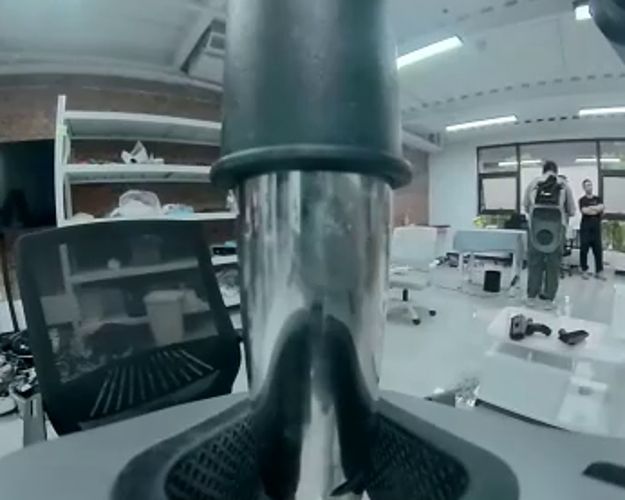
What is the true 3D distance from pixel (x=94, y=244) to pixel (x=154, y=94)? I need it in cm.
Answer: 304.9 cm
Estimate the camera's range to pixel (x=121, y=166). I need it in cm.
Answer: 203.4 cm
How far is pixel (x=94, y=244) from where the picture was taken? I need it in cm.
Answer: 58.6 cm
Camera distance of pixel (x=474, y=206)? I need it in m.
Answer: 6.426 m
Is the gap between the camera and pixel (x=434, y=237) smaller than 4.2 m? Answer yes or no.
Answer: Yes
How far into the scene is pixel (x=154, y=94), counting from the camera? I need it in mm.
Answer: 2693 mm
